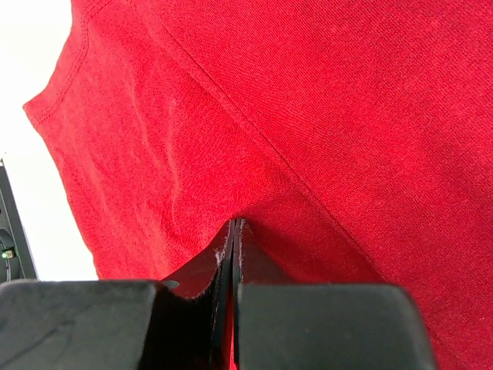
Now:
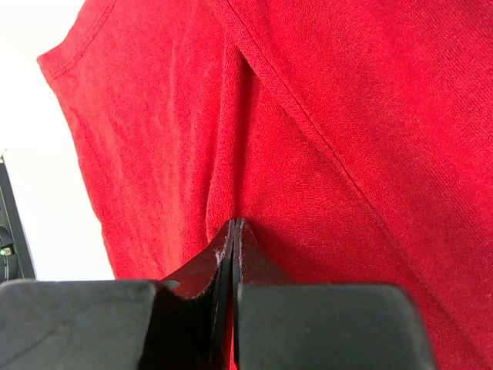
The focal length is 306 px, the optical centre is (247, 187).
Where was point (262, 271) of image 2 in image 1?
on the gripper
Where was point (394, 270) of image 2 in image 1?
hidden
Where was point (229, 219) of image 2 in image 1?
moved
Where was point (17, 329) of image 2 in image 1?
on the gripper
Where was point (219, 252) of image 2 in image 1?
on the gripper
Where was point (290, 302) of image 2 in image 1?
on the gripper
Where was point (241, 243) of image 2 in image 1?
on the gripper
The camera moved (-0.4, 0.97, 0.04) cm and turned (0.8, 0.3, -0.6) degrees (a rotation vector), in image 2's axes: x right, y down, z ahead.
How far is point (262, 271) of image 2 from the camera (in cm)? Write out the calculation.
Same point in image 1: it moves with the camera, so can't triangulate
Estimated depth ≈ 8.5 cm
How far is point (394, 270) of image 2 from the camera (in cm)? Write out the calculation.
Same point in image 1: hidden, so can't triangulate
Estimated depth ≈ 10.6 cm
